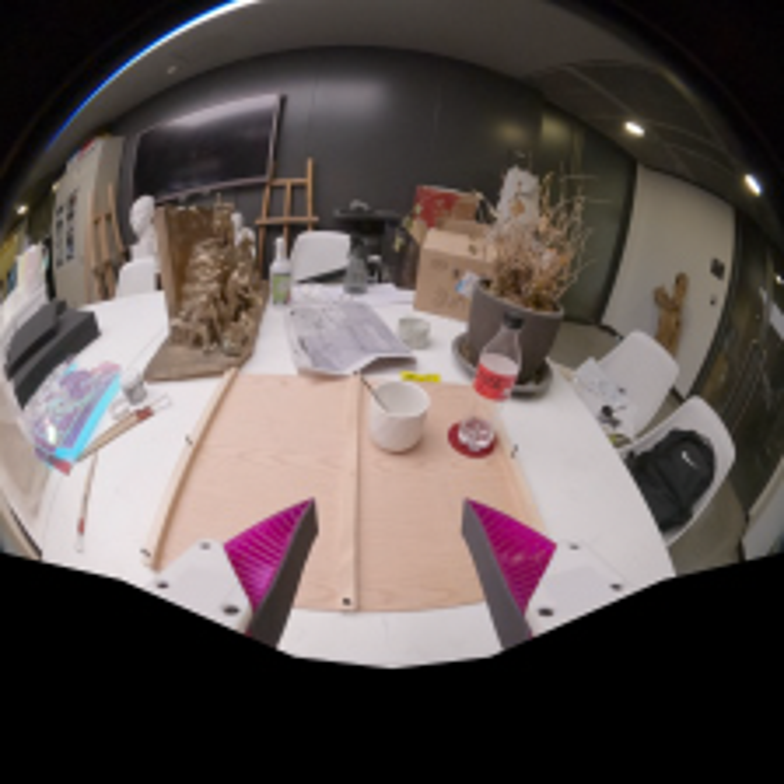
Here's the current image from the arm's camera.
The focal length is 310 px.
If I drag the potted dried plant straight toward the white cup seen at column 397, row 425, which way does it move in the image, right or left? Left
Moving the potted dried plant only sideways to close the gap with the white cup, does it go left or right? Left
